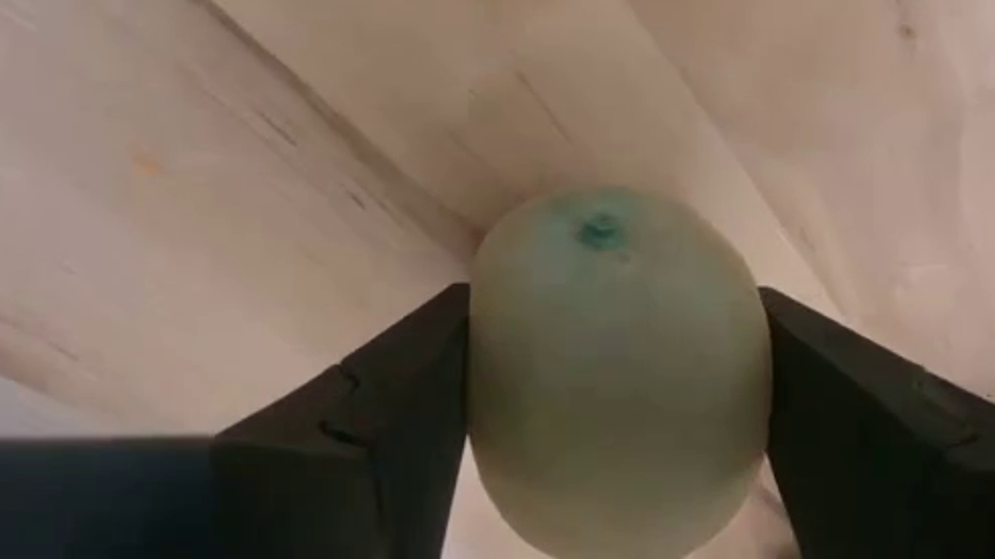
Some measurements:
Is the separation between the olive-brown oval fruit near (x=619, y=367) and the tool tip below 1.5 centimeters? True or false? false
